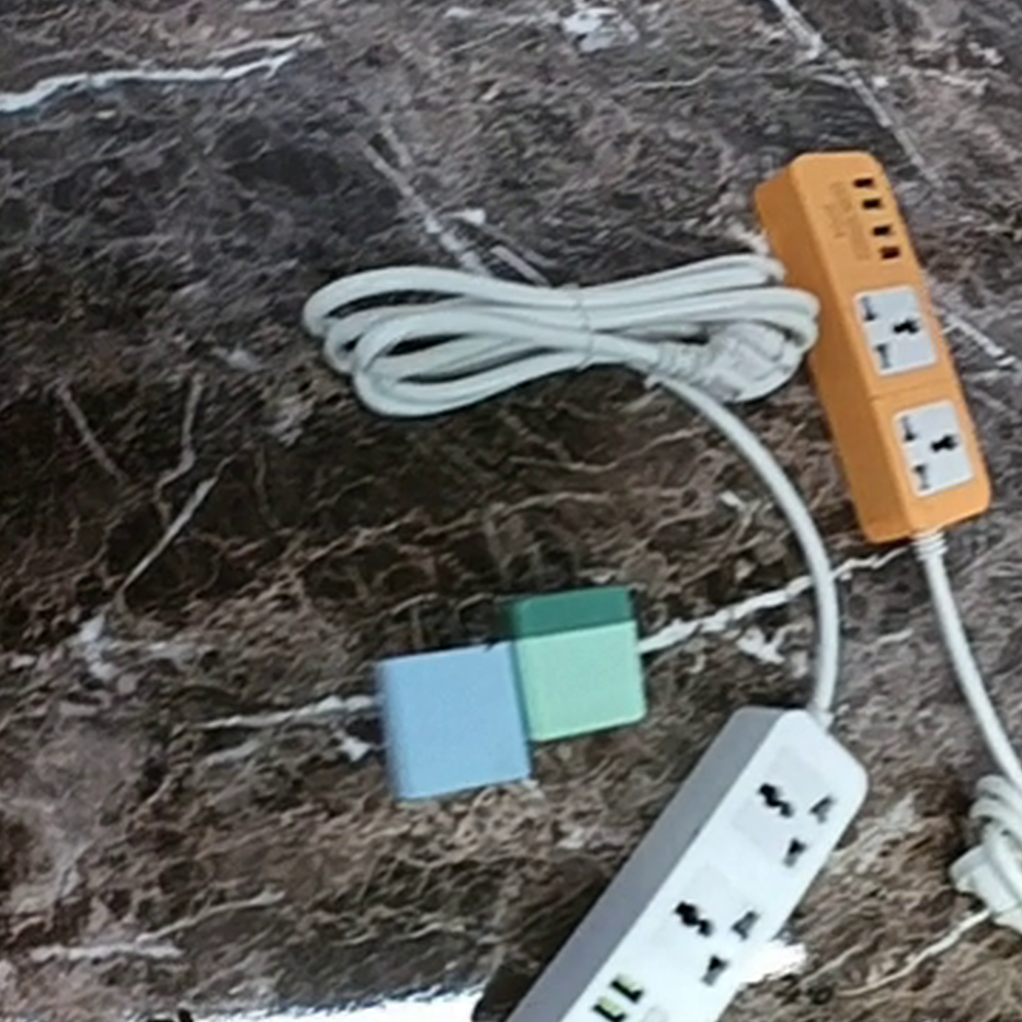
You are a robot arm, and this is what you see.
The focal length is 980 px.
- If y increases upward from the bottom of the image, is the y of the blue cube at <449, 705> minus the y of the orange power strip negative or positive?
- negative
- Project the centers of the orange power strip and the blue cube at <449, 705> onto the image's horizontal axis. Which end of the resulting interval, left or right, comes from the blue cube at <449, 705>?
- left
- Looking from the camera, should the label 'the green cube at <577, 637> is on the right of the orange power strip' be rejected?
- yes
